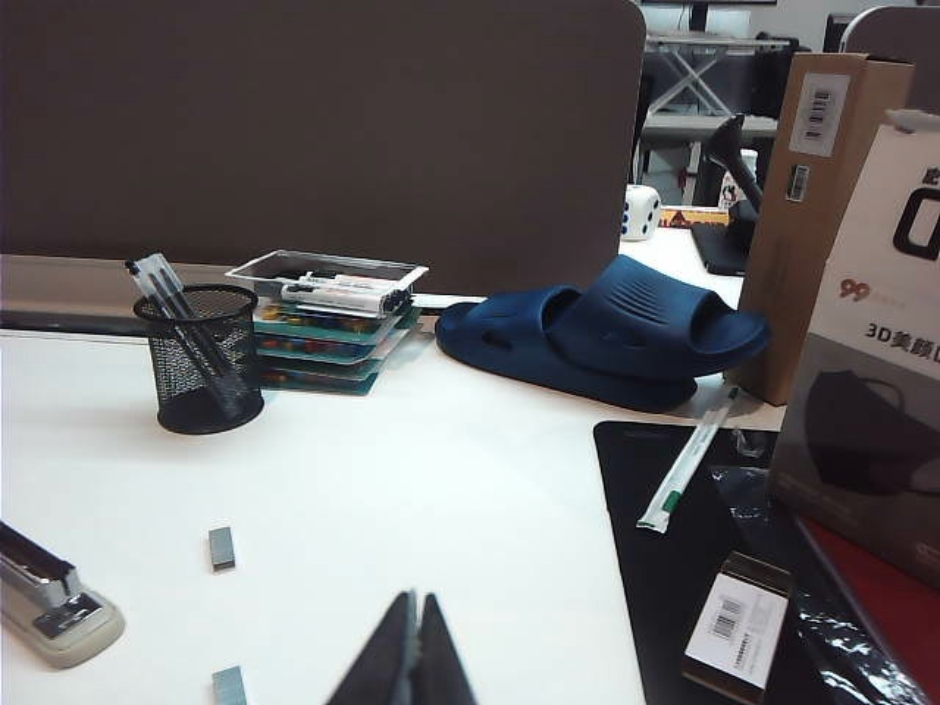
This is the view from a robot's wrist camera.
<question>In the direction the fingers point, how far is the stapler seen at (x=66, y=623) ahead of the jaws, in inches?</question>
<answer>6.0</answer>
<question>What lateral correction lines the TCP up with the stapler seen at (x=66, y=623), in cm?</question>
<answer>20.5 left</answer>
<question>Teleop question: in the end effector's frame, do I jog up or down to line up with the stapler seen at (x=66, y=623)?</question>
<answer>down</answer>
